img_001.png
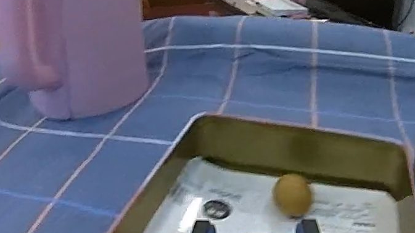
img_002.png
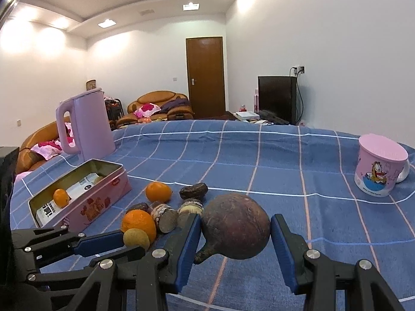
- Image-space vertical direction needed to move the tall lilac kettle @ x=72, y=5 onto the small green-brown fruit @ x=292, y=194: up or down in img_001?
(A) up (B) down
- B
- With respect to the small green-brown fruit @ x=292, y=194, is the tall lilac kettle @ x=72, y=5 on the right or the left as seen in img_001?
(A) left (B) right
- A
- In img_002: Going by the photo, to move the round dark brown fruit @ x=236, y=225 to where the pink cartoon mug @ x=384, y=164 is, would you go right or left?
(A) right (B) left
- A
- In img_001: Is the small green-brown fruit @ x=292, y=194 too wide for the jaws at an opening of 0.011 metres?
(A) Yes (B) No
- A
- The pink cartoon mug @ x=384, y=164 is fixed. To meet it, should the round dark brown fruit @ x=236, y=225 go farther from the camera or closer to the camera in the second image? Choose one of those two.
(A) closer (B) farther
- B
